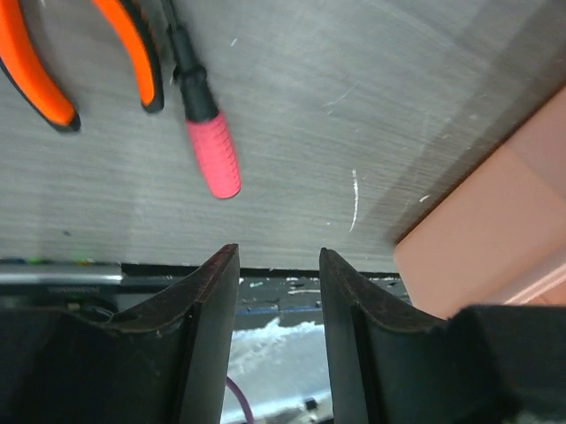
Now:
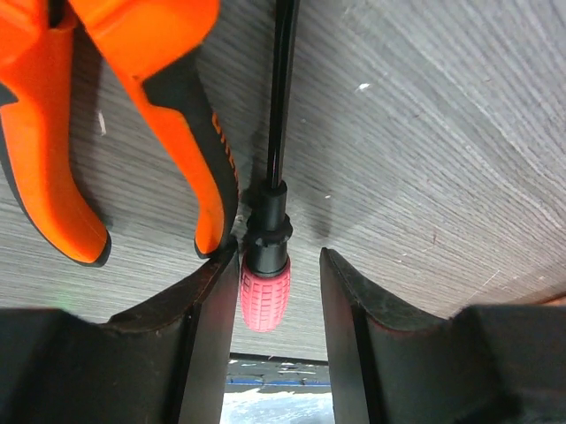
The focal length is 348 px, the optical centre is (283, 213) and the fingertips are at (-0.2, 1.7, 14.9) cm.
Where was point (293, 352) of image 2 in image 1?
[289, 259]
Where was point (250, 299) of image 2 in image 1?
[198, 155]
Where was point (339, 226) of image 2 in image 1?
[254, 70]
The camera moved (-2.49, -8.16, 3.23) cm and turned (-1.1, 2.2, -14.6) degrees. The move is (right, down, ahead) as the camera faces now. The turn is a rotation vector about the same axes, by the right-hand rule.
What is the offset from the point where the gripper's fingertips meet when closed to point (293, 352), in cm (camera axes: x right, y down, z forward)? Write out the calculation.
Same point in image 1: (289, 259)
Lens distortion: small
With the camera's turn undone = (289, 259) rotated by (1.1, -2.2, 14.6) degrees = (265, 251)
Shift in y = 251 - 352 = -101 px
Pixels from centre = 251 - 213 = 38 px
Depth = (focal length * move down - pixels from centre * move ahead) / shift = (348 * (-8.16) - 38 * 3.23) / (-101) = (-2839.68 - 122.74) / (-101) = -2962.42 / (-101) = 29.3 cm
Right of the camera = (x - centre x) * depth / focal length = (293 - 283) * 29.3 / 348 = 0.8 cm
Down from the camera = (y - centre y) * depth / focal length = (352 - 213) * 29.3 / 348 = 11.7 cm
From the fingertips = (right, down, depth) - fingertips = (0.8, 11.7, 29.3) - (-0.2, 1.7, 14.9) = (1.0, 10.0, 14.4) cm
Would the fingertips close on that exact spot? no
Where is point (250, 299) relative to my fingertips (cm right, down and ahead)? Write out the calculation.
Same point in image 1: (198, 155)
Lens distortion: small
With the camera's turn undone = (198, 155) rotated by (1.1, -2.2, 14.6) degrees = (202, 126)
Shift in y = 126 - 299 = -173 px
Pixels from centre = 126 - 213 = -87 px
Depth = (focal length * move down - pixels from centre * move ahead) / shift = (348 * (-8.16) - (-87) * 3.23) / (-173) = (-2839.68 - (-281.01)) / (-173) = -2558.67 / (-173) = 14.8 cm
Right of the camera = (x - centre x) * depth / focal length = (250 - 283) * 14.8 / 348 = -1.4 cm
Down from the camera = (y - centre y) * depth / focal length = (299 - 213) * 14.8 / 348 = 3.7 cm
From the fingertips = (right, down, depth) - fingertips = (-1.4, 3.7, 14.8) - (-0.2, 1.7, 14.9) = (-1.2, 2.0, -0.1) cm
Would the fingertips close on that exact spot? maybe
